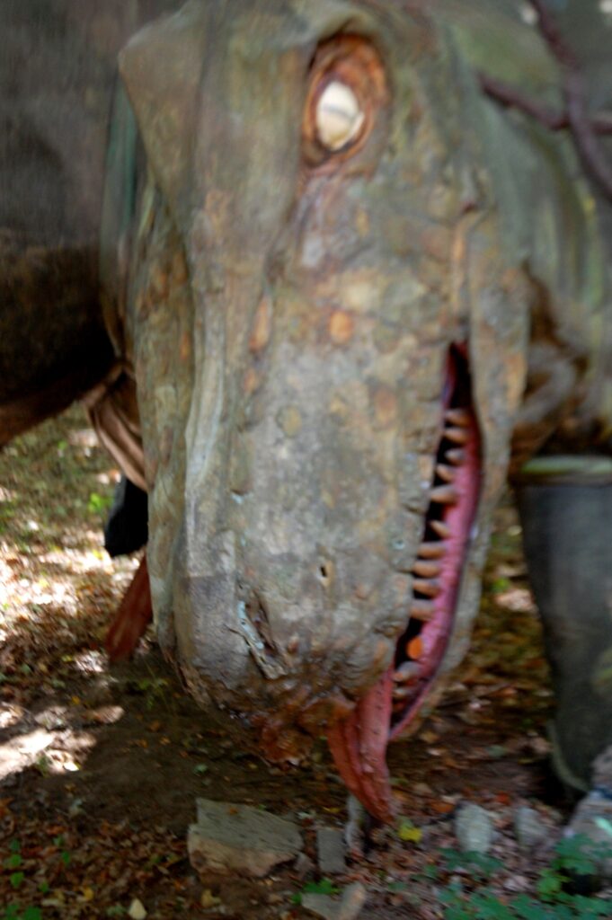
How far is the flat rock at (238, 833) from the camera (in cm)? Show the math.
Edge pixels: (187, 831), (303, 847)
Physical span ≈ 30.0 cm
Apparent span = sqrt((303 - 187)^2 + (847 - 831)^2) = 117 px
Focal length ≈ 1100 px
Depth = focal length * physical span / apparent span = 1100 * 30.0 / 117 = 282.1 cm
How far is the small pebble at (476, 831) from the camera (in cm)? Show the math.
Edge pixels: (474, 803), (474, 853)
Physical span ≈ 12.6 cm
Apparent span = 853 - 803 = 50 px
Depth = focal length * physical span / apparent span = 1100 * 12.6 / 50 = 277.2 cm
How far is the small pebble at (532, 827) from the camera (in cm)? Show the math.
Edge pixels: (528, 806), (528, 848)
Physical span ≈ 10.5 cm
Apparent span = 848 - 806 = 42 px
Depth = focal length * physical span / apparent span = 1100 * 10.5 / 42 = 275.0 cm
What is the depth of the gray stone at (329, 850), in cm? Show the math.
Edge pixels: (330, 827), (332, 874)
Physical span ≈ 12.0 cm
Apparent span = sqrt((332 - 330)^2 + (874 - 827)^2) = 47 px
Depth = focal length * physical span / apparent span = 1100 * 12.0 / 47 = 280.9 cm
